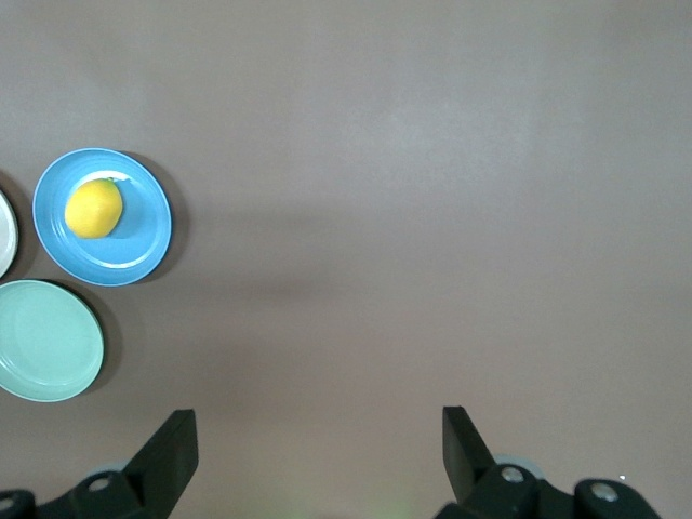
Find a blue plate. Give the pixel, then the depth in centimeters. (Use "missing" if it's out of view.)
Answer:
<135, 247>, 62 cm
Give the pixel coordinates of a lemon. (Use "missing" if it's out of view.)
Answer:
<93, 208>
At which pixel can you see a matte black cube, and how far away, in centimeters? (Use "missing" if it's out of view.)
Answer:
missing
